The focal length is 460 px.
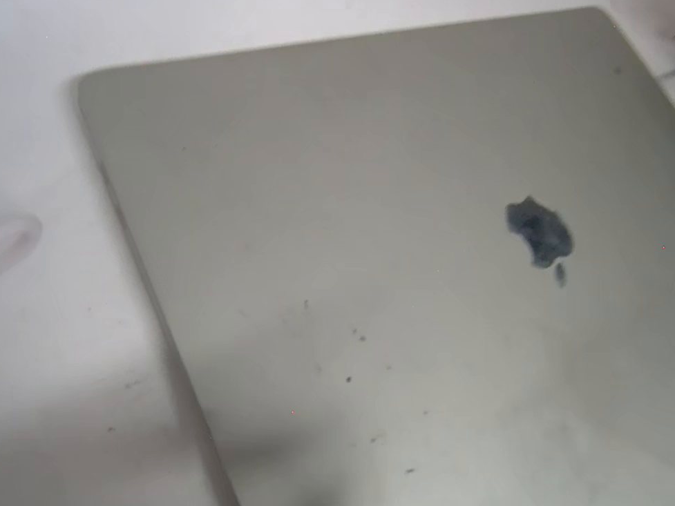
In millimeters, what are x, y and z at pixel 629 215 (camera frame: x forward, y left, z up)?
(227, -131, 15)

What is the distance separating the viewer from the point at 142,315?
5.34 inches

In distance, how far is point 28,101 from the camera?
0.153 meters

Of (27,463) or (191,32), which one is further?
(191,32)

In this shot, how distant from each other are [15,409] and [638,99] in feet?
1.034

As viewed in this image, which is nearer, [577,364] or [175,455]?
[175,455]

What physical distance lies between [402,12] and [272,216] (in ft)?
0.490

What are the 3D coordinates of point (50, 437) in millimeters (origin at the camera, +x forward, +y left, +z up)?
(113, 76, -46)

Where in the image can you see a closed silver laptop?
(428,300)

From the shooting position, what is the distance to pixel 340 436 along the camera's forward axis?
13.2cm

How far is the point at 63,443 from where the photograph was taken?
11.3cm

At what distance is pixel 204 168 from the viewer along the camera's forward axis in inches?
6.11

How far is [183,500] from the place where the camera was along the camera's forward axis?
11.8 centimetres

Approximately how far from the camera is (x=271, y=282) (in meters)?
0.145

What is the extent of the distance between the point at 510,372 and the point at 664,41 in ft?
0.965

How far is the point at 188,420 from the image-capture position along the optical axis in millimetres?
128

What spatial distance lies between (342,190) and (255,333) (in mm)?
62

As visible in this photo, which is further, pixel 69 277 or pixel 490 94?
pixel 490 94
